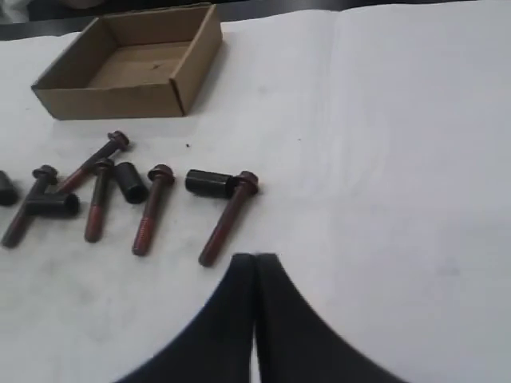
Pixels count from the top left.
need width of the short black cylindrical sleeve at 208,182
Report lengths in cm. about 1.7 cm
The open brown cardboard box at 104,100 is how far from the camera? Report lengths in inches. about 14.5 in
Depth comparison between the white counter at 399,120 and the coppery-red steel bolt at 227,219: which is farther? the white counter
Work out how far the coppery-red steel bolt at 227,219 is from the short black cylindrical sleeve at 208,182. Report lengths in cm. about 3.5 cm
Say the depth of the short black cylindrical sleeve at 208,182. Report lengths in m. about 0.282 m
